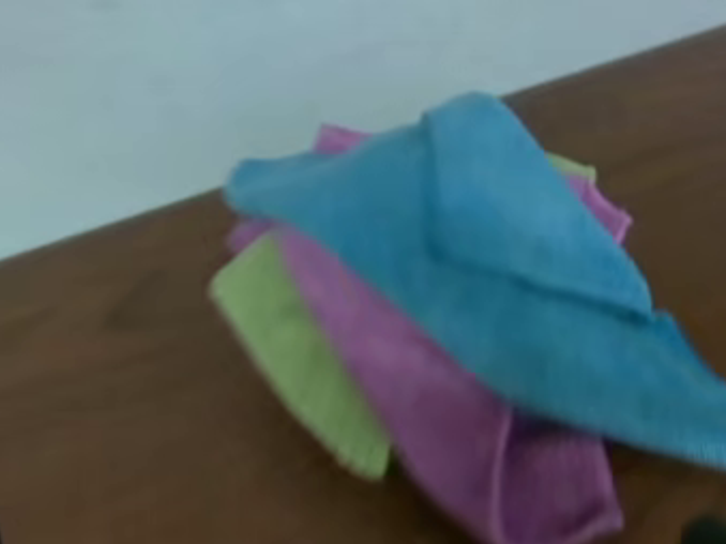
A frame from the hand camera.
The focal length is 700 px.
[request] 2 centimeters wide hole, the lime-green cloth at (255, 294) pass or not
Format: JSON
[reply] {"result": false}
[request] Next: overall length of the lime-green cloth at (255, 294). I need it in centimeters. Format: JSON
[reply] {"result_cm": 13.0}
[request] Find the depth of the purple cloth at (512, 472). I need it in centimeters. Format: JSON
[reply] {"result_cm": 30.5}
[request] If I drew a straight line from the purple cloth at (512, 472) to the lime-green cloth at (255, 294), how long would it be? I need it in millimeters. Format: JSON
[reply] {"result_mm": 150}
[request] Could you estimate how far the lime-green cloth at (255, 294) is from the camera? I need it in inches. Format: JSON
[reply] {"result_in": 13.9}
